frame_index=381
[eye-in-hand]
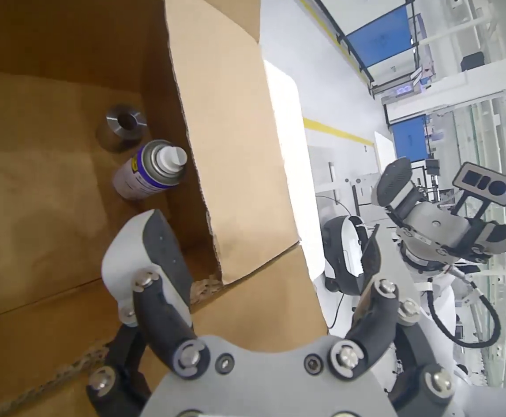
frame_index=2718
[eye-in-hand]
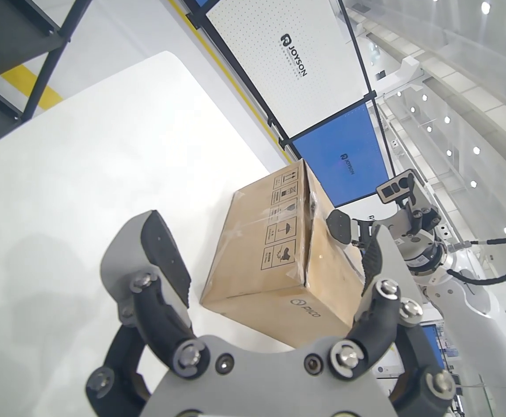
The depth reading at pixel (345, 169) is 2.924 metres.
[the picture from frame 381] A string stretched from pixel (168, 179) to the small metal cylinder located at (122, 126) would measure 0.098 metres.
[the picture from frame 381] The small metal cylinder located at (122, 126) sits 0.238 metres from the camera.
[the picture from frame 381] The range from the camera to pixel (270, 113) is 0.226 metres.
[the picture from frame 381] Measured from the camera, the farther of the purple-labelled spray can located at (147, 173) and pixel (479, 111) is pixel (479, 111).
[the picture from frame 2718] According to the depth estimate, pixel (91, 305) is 0.199 metres from the camera.
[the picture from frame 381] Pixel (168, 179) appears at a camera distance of 0.199 metres.
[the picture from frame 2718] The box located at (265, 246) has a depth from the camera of 0.282 metres.
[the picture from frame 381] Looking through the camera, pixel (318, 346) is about 0.058 metres away.
